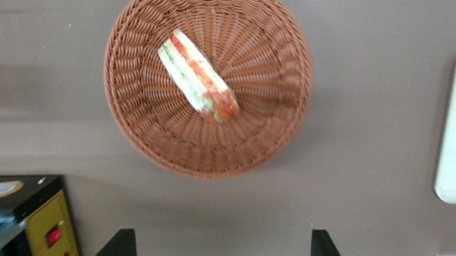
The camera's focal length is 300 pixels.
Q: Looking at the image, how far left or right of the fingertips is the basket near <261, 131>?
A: Maybe 3.6 centimeters to the right.
